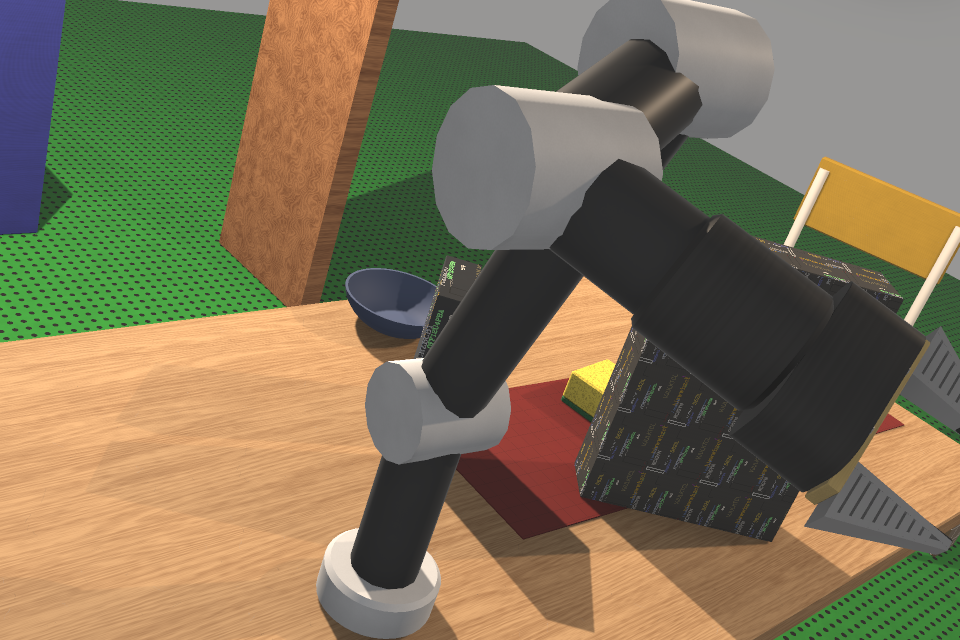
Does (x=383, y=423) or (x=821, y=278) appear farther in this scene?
(x=821, y=278)

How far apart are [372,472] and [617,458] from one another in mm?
233

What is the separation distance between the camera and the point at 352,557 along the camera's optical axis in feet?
2.607

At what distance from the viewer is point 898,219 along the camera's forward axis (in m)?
2.837

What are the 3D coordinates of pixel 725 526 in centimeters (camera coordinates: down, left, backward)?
(20.4, -24.3, -104.4)

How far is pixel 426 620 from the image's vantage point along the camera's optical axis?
80.7cm

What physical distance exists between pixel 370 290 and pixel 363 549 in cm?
50.7

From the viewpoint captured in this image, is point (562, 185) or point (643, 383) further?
point (643, 383)

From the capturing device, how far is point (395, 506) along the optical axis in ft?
2.460

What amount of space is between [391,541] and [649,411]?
1.046 ft

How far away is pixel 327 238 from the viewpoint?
2906 millimetres

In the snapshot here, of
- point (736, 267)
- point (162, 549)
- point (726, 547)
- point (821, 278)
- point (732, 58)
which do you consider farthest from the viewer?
point (726, 547)

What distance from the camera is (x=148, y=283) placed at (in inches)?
114.72

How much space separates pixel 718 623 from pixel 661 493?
0.474 feet

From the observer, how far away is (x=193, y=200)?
3.464m

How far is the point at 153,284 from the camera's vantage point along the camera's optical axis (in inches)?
114.85

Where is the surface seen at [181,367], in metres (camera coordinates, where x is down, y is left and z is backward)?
(0.046, 0.287, -1.016)
